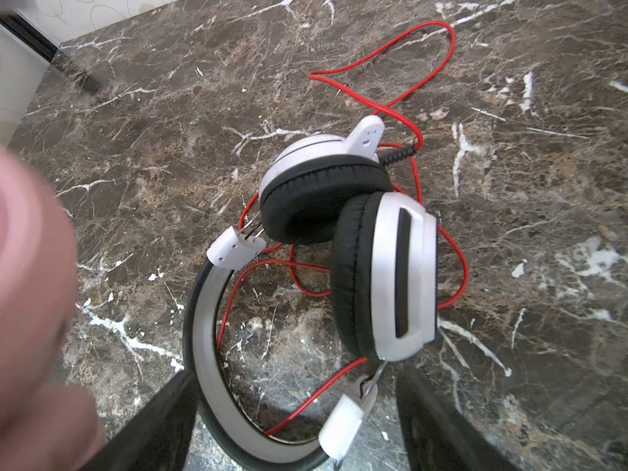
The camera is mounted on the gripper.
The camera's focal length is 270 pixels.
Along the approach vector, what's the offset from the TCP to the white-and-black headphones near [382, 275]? about 0.046 metres
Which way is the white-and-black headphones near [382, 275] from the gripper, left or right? right
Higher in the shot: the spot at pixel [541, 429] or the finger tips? the finger tips
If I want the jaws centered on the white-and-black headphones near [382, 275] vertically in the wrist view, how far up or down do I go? up: 0.010 metres
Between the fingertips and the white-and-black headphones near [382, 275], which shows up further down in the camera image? the fingertips
